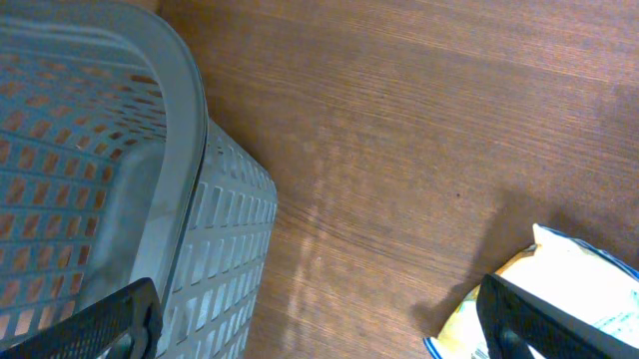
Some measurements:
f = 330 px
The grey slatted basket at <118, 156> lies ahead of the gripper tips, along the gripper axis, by thirty-two centimetres.
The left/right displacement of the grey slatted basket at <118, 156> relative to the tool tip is twenty-seven centimetres left.
